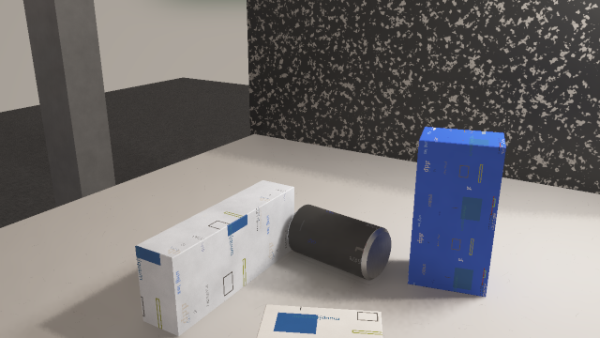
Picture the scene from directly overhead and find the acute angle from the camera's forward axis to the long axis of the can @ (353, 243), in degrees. Approx. 51°.
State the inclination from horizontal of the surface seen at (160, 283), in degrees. Approx. 90°.
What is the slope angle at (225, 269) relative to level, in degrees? Approx. 90°.
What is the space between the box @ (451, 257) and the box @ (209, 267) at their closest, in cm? Approx. 16 centimetres.
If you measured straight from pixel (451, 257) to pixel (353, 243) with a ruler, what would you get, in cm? Approx. 11 centimetres.
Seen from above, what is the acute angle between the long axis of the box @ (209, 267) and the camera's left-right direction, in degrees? Approx. 59°.
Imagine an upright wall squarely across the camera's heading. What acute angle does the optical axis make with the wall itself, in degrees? Approx. 71°.
